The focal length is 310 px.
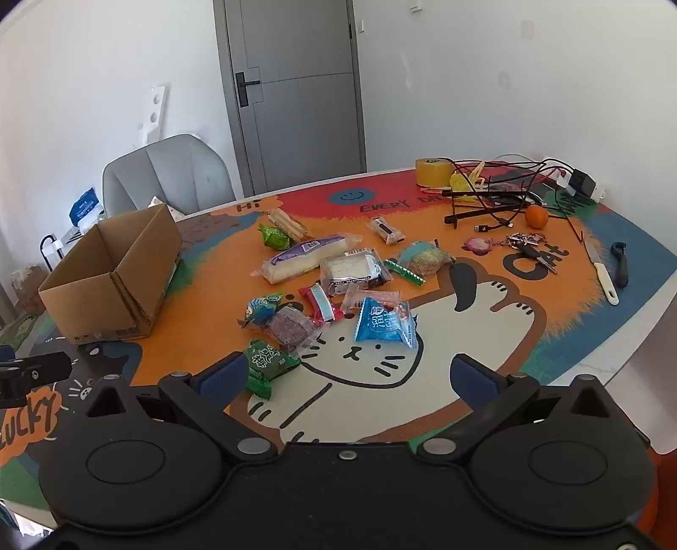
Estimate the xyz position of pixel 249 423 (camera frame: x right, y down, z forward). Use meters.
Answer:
(-0.083, 0.121, 0.238)

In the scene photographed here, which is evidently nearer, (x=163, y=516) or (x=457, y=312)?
(x=163, y=516)

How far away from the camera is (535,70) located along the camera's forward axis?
2.004ft

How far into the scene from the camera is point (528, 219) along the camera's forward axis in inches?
18.24

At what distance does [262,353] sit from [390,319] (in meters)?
0.117

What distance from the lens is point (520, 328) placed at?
295 mm

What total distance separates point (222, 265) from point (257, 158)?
1.689m

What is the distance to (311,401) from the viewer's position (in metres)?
0.254

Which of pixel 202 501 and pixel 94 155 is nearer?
pixel 202 501

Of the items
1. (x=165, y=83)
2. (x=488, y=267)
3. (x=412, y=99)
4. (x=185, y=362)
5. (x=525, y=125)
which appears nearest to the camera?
(x=185, y=362)

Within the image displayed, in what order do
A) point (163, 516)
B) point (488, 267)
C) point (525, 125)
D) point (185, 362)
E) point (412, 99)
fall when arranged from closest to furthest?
point (163, 516) → point (185, 362) → point (488, 267) → point (525, 125) → point (412, 99)

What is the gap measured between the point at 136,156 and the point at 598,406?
121.8cm

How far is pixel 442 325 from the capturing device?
0.312 meters

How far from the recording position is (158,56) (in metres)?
1.304

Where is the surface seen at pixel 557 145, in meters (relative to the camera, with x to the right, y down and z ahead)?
(0.555, -0.354, 0.648)

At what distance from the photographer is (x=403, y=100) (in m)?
1.364

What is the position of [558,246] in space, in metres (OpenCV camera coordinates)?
(0.330, -0.050, 0.414)

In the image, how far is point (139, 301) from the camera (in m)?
0.304

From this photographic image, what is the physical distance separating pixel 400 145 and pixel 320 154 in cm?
67.2

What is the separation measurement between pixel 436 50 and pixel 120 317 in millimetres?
1325

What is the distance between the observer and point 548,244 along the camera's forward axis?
1.378ft

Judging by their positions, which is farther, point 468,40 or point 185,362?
point 468,40

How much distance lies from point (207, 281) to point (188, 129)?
1733 millimetres
